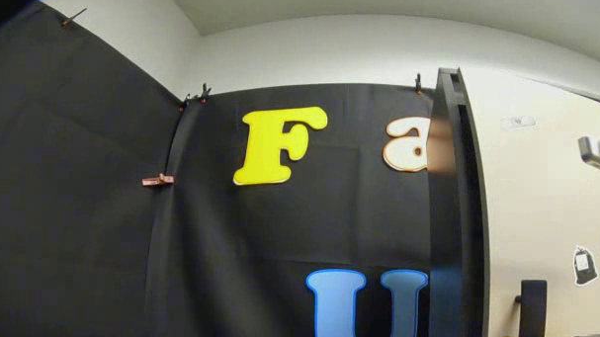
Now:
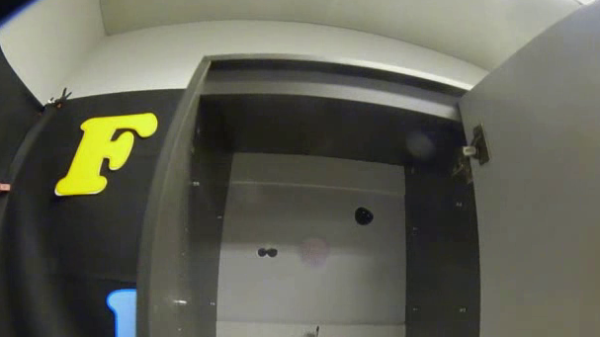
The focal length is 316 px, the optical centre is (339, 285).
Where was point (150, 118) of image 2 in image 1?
[318, 111]
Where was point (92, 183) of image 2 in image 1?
[275, 172]
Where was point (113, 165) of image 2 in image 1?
[293, 155]
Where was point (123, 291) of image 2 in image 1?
[325, 271]
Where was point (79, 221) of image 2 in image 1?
[267, 209]
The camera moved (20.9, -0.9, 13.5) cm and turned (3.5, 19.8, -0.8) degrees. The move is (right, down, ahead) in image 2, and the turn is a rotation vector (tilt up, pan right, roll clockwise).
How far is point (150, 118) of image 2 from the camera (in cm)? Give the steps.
In image 1: (318, 111)
Lens distortion: too large to triangulate
Depth: about 69.2 cm
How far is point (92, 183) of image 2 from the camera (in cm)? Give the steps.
In image 1: (275, 172)
Lens distortion: too large to triangulate
Depth: about 63.0 cm
